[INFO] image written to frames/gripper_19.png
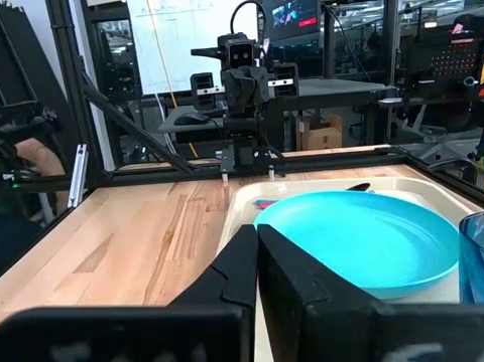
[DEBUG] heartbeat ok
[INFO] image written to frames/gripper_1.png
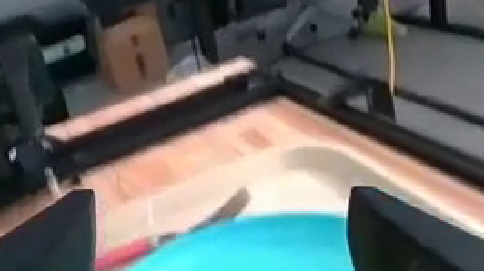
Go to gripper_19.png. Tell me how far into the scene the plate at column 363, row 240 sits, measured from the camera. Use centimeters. 44.9
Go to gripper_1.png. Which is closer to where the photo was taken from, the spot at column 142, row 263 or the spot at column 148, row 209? spot at column 142, row 263
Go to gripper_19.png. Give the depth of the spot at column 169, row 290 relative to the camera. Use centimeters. 38.6
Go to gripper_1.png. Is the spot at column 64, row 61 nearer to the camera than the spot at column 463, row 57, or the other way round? spot at column 64, row 61
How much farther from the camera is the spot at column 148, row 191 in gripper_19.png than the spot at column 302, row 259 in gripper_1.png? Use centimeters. 25.5
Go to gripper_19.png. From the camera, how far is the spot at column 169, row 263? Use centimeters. 44.0
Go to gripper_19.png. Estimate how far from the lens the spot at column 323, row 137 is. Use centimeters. 335.4
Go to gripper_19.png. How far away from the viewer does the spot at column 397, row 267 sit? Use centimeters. 38.6
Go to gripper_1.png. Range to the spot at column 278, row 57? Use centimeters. 341.1
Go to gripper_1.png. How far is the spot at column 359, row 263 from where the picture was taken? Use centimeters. 10.4
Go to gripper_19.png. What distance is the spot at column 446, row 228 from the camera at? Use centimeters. 41.5
